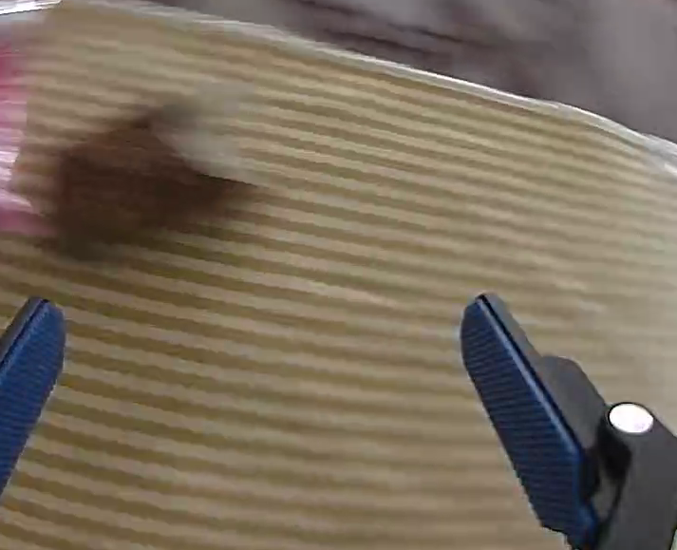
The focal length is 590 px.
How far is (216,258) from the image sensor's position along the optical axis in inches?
8.51

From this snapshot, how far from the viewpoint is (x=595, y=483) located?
0.251ft

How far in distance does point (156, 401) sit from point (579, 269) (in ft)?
0.63

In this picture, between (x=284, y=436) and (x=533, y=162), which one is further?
(x=533, y=162)

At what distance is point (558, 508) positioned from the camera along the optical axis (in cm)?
8.0

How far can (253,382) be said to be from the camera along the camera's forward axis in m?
0.20

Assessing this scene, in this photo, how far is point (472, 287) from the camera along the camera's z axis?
0.24 m

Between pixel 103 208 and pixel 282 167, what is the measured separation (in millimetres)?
81

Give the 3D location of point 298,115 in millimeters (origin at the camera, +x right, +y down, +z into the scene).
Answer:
(-17, -70, 249)

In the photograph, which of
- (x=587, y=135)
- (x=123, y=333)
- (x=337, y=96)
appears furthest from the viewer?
(x=587, y=135)

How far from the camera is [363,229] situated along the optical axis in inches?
9.35

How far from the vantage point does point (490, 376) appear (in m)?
0.11

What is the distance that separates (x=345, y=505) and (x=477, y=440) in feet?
0.19

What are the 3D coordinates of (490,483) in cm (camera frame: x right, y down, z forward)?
(6.0, 8.3, 21.3)

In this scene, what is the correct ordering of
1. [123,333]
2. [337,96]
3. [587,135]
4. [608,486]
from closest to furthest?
[608,486], [123,333], [337,96], [587,135]

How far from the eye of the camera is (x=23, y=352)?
3.70 inches

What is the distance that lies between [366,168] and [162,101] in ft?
0.30

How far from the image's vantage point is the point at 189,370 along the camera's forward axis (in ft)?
0.65

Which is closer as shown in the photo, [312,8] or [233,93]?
[233,93]

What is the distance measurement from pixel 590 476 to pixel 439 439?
0.464ft

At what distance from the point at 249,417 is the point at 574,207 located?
0.18m

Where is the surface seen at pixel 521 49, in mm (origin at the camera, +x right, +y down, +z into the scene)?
(109, -124, 309)
